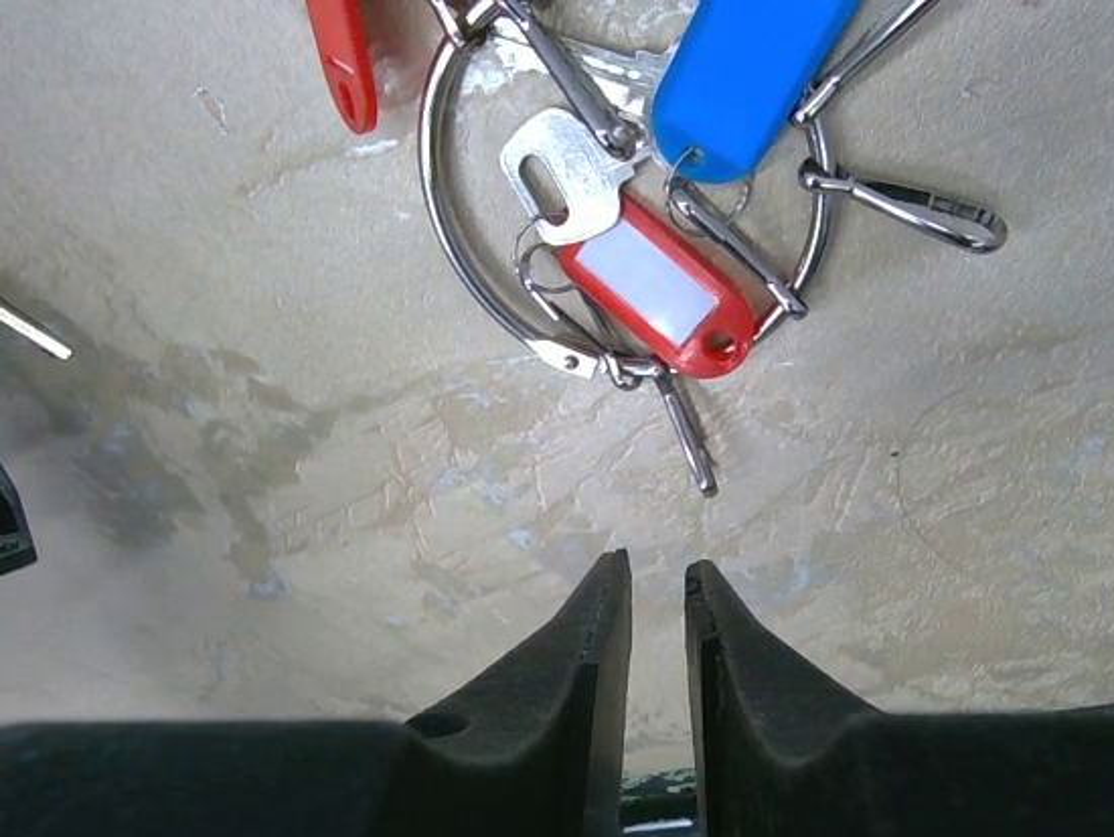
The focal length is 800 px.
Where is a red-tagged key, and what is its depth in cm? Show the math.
Pixel: (637, 268)
Edge pixels: (598, 235), (742, 360)
Size in the image = √((742 − 598)² + (360 − 235)²) = 191 px
Real size ≈ 4.0 cm
Distance from the camera = focal length × real size ÷ size in the image = 800 × 4.0 ÷ 191 = 16.8 cm
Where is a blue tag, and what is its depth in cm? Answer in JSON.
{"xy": [750, 55], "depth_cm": 13.1}
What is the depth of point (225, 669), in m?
0.332
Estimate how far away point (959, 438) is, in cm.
18.2
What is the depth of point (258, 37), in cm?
15.6
